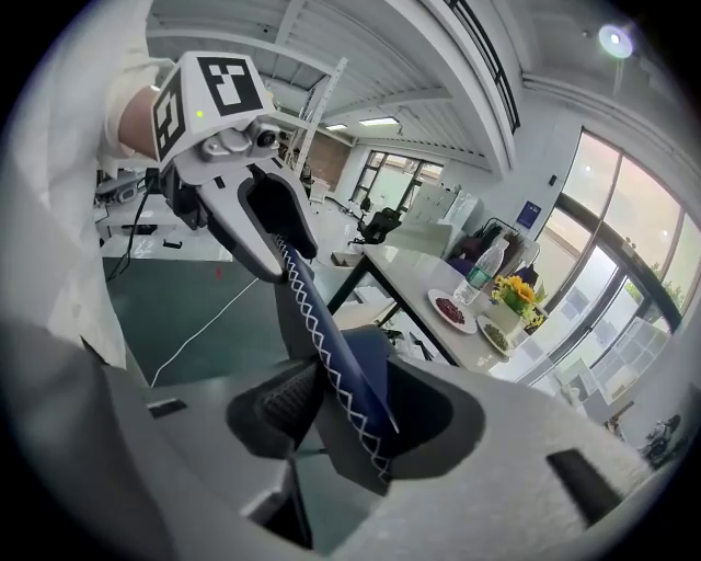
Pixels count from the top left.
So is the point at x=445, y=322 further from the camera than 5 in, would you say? yep
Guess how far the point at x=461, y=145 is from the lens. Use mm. ~2570 mm
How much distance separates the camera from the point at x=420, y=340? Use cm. ~137.4 cm
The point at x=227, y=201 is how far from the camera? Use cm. ~10.1 cm
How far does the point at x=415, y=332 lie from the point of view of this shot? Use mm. ~1439 mm
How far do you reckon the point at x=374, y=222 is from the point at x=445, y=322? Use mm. ~2729 mm
